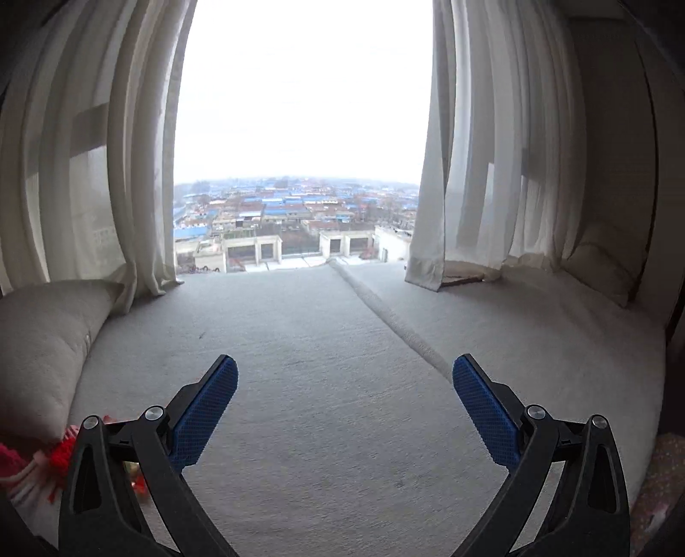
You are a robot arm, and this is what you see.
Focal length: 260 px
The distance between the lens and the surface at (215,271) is 65 cm.
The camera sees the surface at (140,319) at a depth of 42 cm.
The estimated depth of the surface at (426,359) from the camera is 37 cm.
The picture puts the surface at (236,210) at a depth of 60 cm.
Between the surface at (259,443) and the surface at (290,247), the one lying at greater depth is the surface at (290,247).
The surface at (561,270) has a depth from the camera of 87 cm.
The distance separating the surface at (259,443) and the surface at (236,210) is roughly 54 cm.
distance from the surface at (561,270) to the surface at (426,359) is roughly 98 cm
